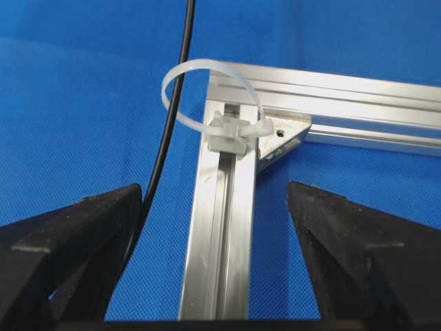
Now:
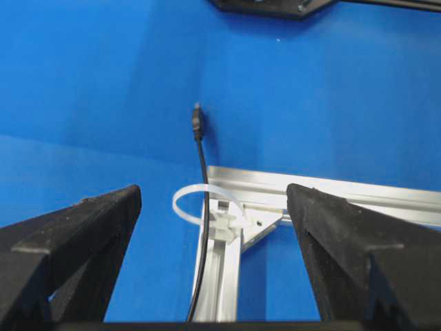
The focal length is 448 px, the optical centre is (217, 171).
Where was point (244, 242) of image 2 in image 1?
[261, 158]
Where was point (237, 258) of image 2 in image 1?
[251, 180]
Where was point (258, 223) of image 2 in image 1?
[279, 134]
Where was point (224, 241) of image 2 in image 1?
[233, 154]
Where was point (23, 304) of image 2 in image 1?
on the gripper
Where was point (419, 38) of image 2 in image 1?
out of view
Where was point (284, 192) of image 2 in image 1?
[313, 94]
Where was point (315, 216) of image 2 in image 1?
on the gripper
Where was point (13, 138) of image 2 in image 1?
out of view
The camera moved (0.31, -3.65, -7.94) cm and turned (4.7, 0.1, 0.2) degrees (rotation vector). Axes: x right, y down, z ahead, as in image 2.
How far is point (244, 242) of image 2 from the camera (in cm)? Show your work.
Same point in image 1: (261, 158)
Lens distortion: small
Without the rotation = (261, 158) rotated by (-4.7, -0.1, -0.2) degrees = (260, 195)
Disparity in y = 195 - 242 = -47 px
Pixels from centre = 195 - 171 = 24 px
Depth = (focal length · move down - pixels from centre · move ahead) / disparity = (448 · (-3.65) - 24 · (-7.94)) / (-47) = (-1635.2 - (-190.56)) / (-47) = -1444.64 / (-47) = 30.7 cm
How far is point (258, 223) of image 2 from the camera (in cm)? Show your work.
Same point in image 1: (279, 134)
Lens distortion: small
Without the rotation = (279, 134) rotated by (-4.7, -0.1, -0.2) degrees = (278, 171)
Disparity in y = 171 - 223 = -52 px
Pixels from centre = 171 - 171 = 0 px
Depth = (focal length · move down - pixels from centre · move ahead) / disparity = (448 · (-3.65) - 0 · (-7.94)) / (-52) = (-1635.2 - 0) / (-52) = -1635.2 / (-52) = 31.4 cm
